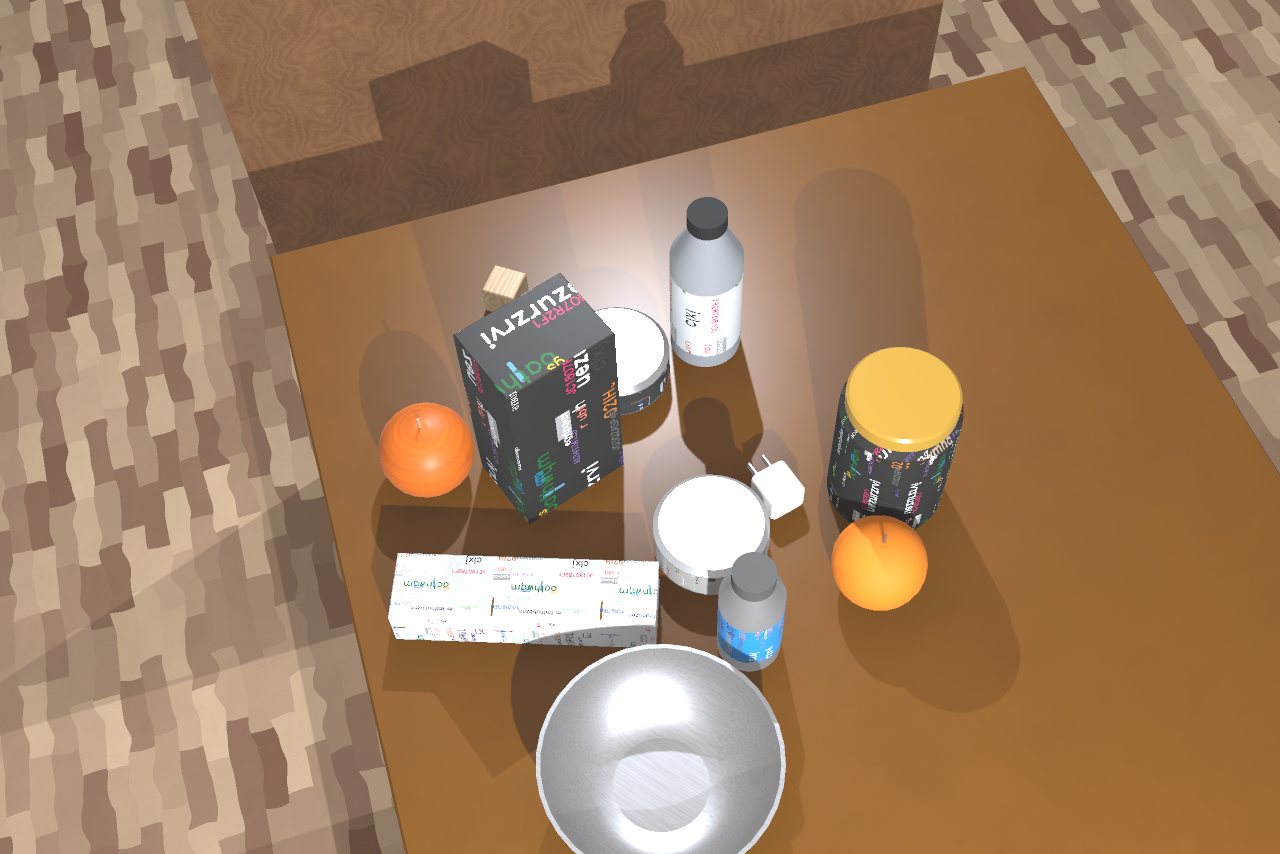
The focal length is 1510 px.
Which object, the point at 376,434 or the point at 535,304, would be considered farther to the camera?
the point at 376,434

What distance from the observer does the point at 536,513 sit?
112.8cm

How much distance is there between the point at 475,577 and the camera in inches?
42.11

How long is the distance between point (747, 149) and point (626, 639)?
48.3 cm

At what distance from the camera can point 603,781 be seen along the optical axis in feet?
3.353

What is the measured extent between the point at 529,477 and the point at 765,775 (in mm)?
266

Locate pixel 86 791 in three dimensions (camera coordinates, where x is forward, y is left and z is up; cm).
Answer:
(169.5, 62.0, -40.8)

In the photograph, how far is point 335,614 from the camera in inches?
70.99

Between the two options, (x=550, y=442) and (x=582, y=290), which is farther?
(x=582, y=290)

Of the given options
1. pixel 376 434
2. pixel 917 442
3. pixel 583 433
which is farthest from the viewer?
pixel 376 434

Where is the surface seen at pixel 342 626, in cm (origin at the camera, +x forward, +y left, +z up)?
(179.5, 35.3, -23.7)

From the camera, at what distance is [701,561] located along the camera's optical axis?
1.075 meters

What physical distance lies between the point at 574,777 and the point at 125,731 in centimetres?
91.0

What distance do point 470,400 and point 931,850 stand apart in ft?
1.441

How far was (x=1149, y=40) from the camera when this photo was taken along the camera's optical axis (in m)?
2.273

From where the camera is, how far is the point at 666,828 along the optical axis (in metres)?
1.005

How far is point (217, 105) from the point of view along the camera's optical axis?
225.3cm

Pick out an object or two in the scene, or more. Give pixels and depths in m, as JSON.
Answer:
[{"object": "plug", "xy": [777, 488], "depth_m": 1.114}, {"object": "bottle", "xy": [751, 613], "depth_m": 0.997}]
